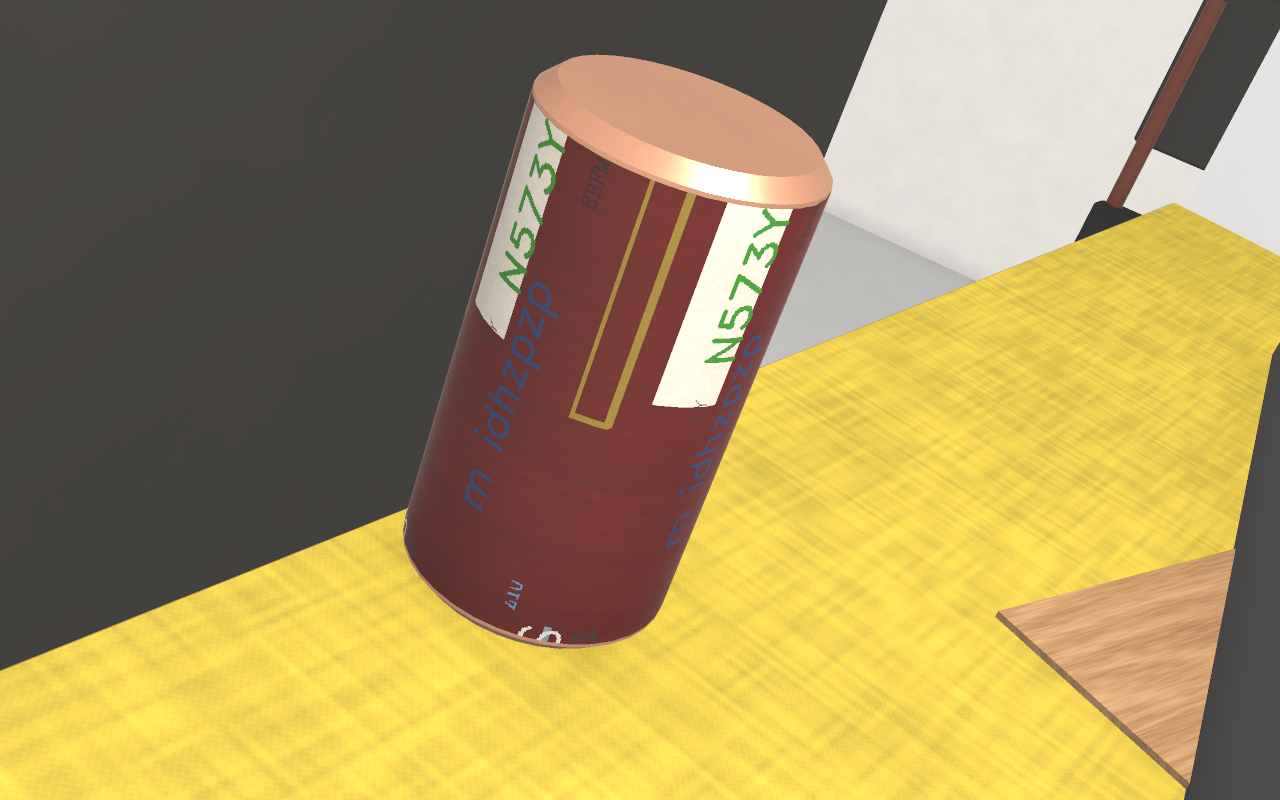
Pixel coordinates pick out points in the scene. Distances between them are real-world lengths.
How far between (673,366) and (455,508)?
0.207 ft

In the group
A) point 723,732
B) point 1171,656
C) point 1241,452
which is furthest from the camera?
point 1241,452

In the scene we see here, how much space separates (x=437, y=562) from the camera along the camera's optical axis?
34.0cm

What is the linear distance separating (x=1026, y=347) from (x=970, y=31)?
2751 mm

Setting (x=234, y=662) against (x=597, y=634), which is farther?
(x=597, y=634)

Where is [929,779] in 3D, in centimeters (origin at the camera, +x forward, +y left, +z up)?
(34.8, -6.7, -8.8)

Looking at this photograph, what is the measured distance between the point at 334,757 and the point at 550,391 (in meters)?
0.085

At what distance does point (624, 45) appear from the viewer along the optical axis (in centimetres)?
75.3

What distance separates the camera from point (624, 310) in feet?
0.980

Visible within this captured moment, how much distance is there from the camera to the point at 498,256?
31.4 centimetres

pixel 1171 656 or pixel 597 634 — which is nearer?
pixel 597 634

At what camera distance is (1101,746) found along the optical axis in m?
0.382

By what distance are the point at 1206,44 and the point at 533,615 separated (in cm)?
231.4

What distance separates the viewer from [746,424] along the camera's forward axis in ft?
1.542

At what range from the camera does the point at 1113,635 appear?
42.6 centimetres

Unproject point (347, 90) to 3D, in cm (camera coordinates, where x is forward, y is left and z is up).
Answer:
(61.2, 11.9, 12.6)

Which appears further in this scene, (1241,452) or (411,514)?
(1241,452)

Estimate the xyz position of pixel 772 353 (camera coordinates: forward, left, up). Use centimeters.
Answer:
(269.9, -23.8, 8.4)

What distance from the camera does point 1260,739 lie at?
0.328 meters

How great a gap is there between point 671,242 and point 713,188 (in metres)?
0.013

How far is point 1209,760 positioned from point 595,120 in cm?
21.9

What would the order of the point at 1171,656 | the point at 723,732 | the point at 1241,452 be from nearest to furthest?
the point at 723,732 → the point at 1171,656 → the point at 1241,452

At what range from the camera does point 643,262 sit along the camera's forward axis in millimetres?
293
